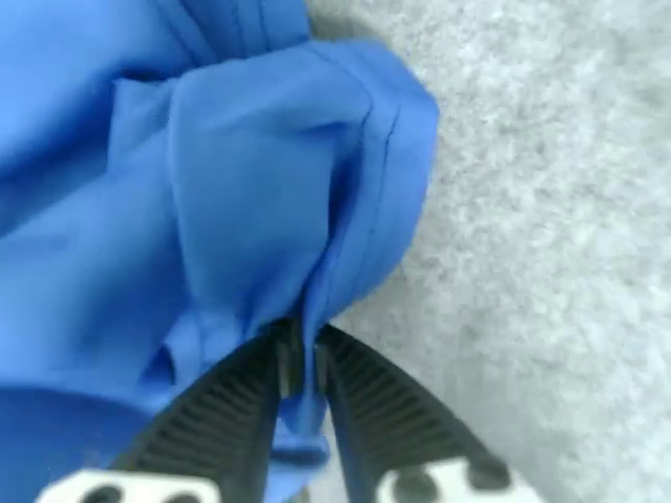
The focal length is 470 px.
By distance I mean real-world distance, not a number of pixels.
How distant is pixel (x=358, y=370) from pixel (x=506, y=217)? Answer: 6.4cm or so.
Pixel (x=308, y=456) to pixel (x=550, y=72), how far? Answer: My estimate is 12.6cm.
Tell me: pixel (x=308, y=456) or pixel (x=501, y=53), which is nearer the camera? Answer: Pixel (x=501, y=53) is the nearer one.
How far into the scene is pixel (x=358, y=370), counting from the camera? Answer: Around 10.8cm.
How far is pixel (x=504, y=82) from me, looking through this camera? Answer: About 12.4cm from the camera.
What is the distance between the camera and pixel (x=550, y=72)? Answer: Its depth is about 12.2cm.
